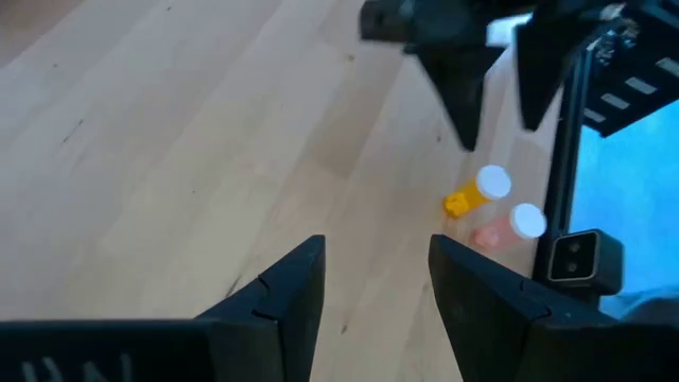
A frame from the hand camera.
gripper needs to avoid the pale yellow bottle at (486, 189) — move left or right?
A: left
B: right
A

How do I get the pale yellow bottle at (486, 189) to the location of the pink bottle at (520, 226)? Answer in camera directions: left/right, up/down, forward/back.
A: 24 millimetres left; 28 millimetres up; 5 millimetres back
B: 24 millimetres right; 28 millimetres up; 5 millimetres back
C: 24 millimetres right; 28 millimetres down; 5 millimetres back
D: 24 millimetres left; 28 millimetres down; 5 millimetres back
C

